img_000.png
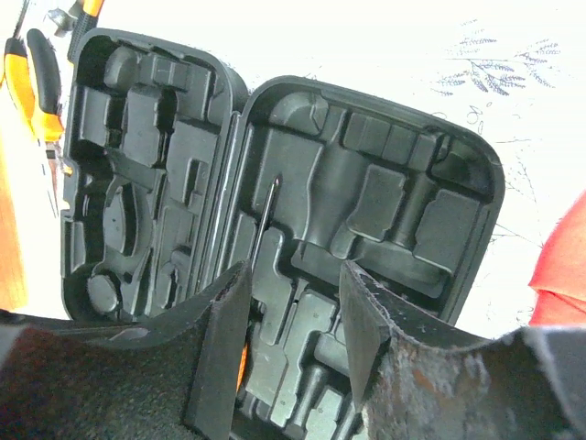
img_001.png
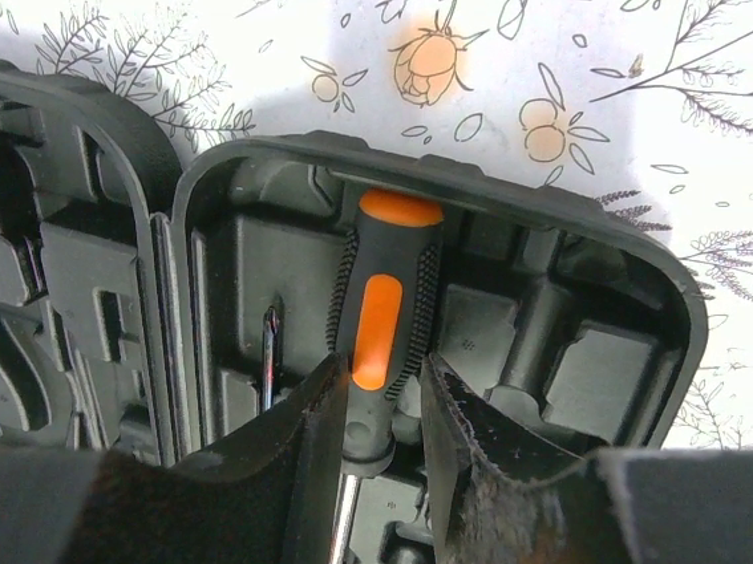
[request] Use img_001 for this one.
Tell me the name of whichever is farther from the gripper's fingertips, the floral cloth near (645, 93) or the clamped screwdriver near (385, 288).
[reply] the floral cloth
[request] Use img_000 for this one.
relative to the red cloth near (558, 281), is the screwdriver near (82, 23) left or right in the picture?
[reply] left
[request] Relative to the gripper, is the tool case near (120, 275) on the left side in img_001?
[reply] yes
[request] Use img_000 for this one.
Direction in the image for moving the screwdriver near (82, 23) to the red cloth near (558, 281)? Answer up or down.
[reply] down
